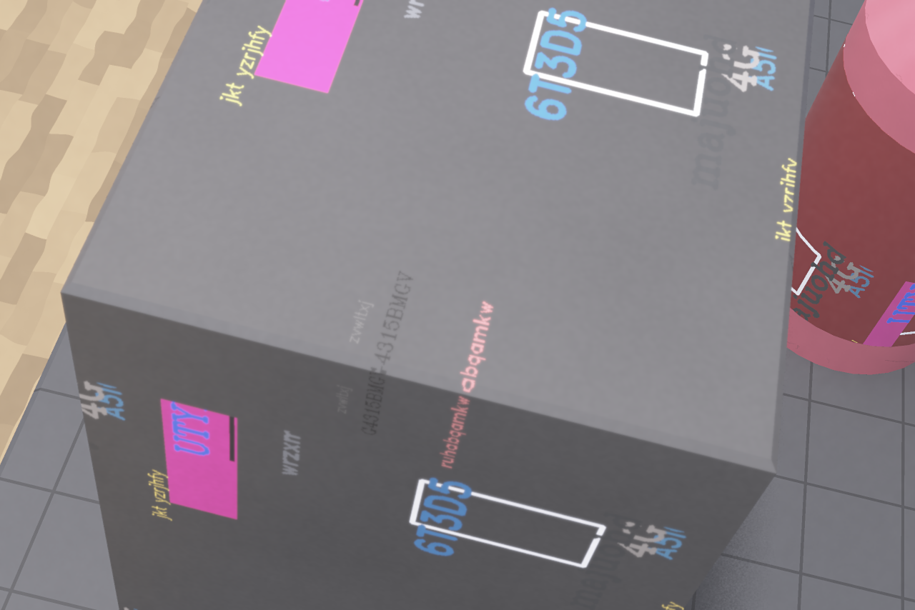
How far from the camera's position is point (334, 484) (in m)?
0.137

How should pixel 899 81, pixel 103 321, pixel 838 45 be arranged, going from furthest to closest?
pixel 838 45
pixel 899 81
pixel 103 321

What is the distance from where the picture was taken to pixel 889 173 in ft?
1.094

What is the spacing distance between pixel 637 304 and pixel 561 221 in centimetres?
1.1

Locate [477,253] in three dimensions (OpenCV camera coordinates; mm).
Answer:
(2, -5, 127)

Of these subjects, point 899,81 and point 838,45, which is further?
point 838,45

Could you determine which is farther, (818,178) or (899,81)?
(818,178)

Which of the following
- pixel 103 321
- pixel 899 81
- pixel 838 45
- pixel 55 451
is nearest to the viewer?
pixel 103 321

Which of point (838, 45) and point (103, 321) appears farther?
point (838, 45)

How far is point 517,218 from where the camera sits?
130 mm

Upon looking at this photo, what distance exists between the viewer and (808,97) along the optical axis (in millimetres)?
459

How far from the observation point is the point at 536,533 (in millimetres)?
136

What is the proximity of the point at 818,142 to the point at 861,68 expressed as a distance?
28mm

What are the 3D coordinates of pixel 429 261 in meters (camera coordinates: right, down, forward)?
(-0.003, -0.004, 0.126)

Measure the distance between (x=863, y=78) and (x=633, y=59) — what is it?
0.203 metres

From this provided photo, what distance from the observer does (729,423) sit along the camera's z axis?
4.71 inches

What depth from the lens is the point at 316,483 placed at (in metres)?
0.138

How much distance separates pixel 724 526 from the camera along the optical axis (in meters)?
0.128

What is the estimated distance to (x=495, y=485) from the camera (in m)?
0.130

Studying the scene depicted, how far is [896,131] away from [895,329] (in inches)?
2.84

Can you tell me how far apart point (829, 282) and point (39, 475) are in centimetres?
21.5

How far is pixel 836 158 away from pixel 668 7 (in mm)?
210

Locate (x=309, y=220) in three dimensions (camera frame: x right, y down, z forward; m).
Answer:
(-0.014, -0.008, 0.127)
